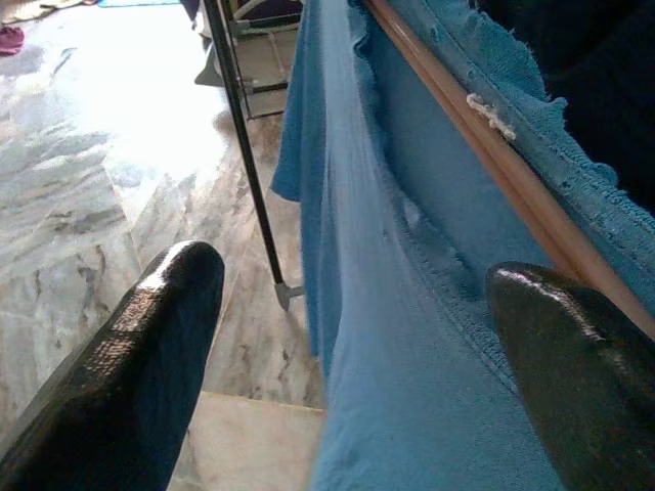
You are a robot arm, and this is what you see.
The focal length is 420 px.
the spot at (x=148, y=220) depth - 101cm
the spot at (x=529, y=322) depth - 8cm
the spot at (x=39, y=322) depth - 85cm
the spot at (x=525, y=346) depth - 8cm
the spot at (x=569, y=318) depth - 7cm
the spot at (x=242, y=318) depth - 84cm
